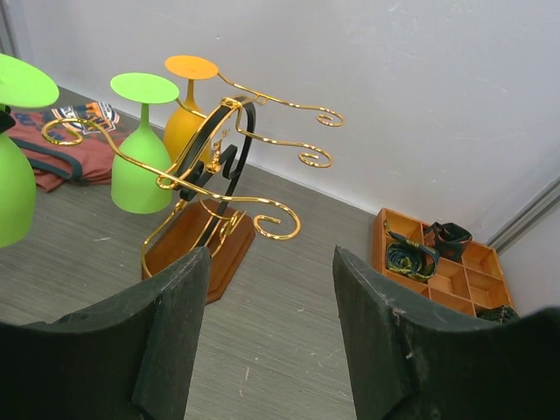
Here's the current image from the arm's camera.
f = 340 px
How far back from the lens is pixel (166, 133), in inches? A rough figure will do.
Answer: Around 22 inches.
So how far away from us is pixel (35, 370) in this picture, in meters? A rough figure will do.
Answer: 0.05 meters or so.
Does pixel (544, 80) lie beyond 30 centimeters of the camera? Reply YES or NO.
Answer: YES.
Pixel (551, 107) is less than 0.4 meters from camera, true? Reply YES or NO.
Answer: NO.
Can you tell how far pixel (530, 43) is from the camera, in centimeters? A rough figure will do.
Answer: Estimated at 53 centimeters.
